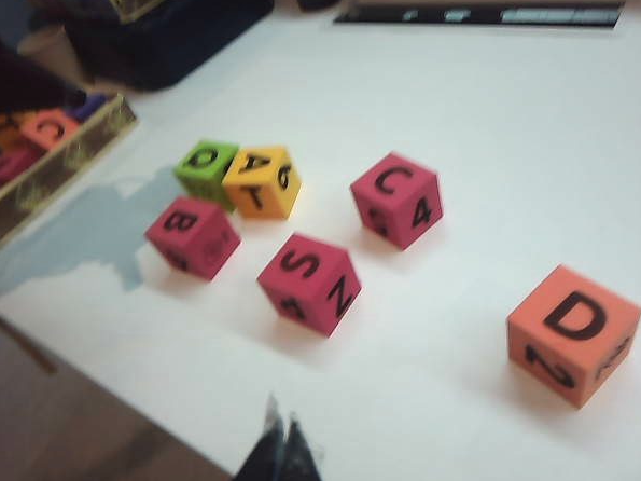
Is the point at (521, 403) set back farther from the camera than the point at (402, 31)? Write 1 for yes and 0 for no.
Answer:
0
Which sits further from the lens, the point at (212, 157) or the point at (4, 477)?
Answer:
The point at (4, 477) is farther.
nearer the camera? the point at (19, 427) or the point at (486, 153)
Answer:
Closer: the point at (486, 153)
